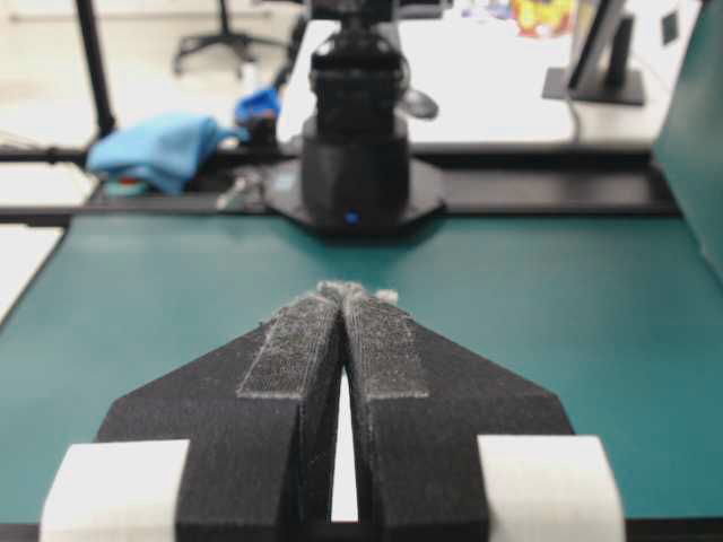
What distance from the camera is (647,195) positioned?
902 mm

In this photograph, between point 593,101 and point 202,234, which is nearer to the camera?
point 202,234

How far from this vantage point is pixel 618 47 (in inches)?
52.26

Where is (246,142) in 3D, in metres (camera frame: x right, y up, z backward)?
(-0.151, 0.190, -1.006)

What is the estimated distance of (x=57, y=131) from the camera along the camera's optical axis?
8.811 feet

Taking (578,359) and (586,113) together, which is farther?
(586,113)

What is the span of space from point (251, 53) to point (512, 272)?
2921mm

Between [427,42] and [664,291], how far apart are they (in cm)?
104.0

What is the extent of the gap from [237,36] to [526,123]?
253.5 cm

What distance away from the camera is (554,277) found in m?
0.735

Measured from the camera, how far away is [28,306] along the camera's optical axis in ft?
2.240

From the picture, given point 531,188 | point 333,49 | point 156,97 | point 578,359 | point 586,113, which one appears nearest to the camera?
point 578,359

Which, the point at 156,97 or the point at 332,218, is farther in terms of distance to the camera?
the point at 156,97

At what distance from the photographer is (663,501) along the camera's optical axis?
19.21 inches

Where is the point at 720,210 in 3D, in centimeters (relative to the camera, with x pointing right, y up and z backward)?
(36.5, 7.1, -73.6)

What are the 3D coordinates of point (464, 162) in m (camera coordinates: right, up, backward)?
(0.146, 0.162, -0.995)

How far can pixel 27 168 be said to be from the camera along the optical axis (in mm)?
1000

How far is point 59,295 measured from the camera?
2.297 feet

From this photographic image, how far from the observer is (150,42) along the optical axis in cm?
370.6

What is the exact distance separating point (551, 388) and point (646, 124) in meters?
0.719

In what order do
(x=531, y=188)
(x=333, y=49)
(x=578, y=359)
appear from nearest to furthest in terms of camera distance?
(x=578, y=359), (x=333, y=49), (x=531, y=188)

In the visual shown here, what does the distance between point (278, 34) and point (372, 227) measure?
3.118m

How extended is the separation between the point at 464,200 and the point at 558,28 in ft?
3.285
